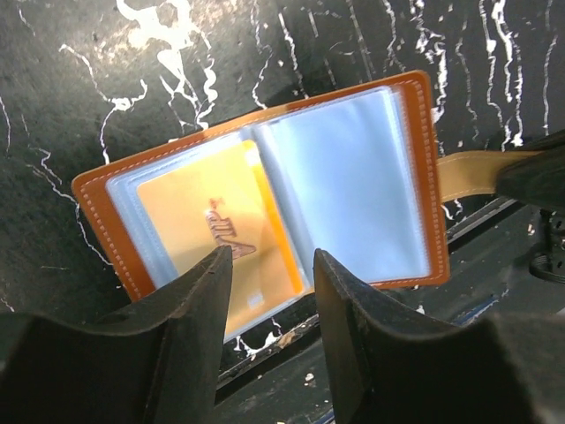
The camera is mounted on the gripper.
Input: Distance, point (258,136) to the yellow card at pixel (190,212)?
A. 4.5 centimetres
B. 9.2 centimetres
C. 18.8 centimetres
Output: A. 4.5 centimetres
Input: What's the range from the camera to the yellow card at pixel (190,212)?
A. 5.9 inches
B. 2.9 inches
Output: A. 5.9 inches
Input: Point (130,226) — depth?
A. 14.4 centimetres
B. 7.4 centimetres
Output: A. 14.4 centimetres
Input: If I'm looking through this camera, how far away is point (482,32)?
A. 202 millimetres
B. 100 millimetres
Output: A. 202 millimetres
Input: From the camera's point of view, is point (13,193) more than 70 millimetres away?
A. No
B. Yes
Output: B. Yes
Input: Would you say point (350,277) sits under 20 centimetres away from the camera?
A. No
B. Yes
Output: B. Yes
